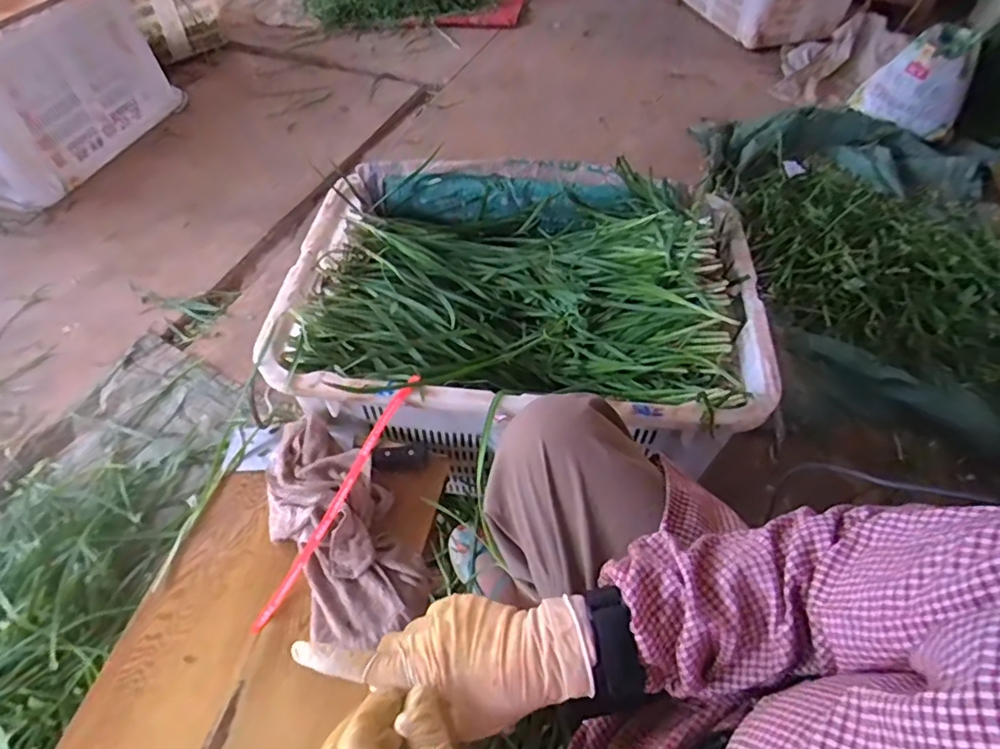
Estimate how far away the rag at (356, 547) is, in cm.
70.2
